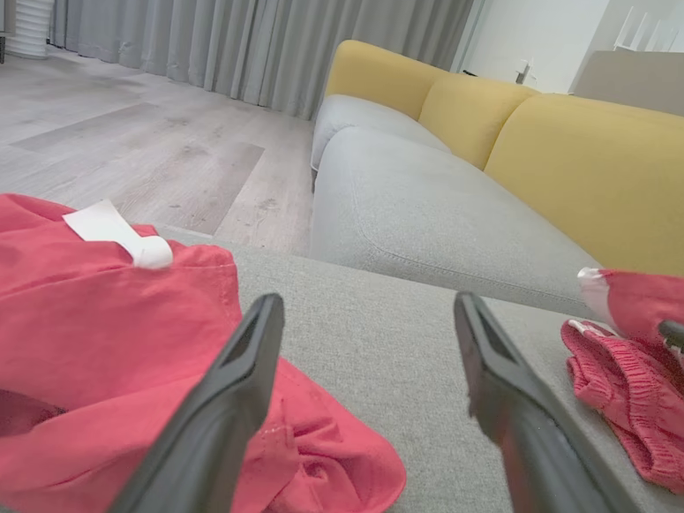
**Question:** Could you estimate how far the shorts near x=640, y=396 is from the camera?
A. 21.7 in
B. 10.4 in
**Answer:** B

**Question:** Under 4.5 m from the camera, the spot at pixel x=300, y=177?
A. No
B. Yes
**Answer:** B

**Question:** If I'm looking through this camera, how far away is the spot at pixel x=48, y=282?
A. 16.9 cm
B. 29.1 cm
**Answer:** A

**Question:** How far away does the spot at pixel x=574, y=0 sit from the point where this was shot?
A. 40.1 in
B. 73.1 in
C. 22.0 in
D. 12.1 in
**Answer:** B

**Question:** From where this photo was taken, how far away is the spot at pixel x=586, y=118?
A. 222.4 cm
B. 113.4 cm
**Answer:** B

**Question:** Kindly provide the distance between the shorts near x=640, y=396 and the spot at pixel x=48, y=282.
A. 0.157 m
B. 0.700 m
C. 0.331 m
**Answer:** C

